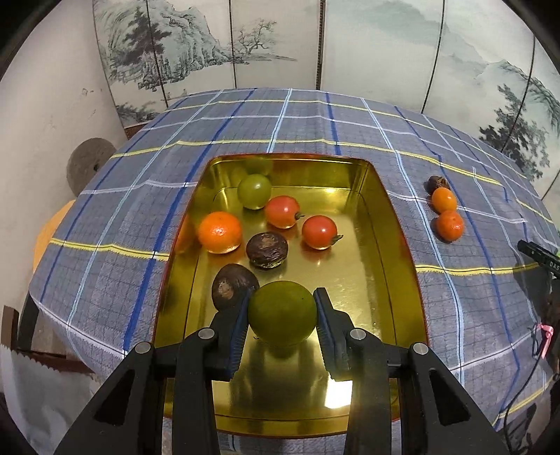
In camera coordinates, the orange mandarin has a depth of 6.9 inches.
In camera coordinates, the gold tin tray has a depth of 6.4 inches.
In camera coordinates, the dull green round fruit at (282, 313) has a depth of 3.9 inches.
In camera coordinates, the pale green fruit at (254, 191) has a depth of 8.2 inches.
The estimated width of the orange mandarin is 1.6 inches.
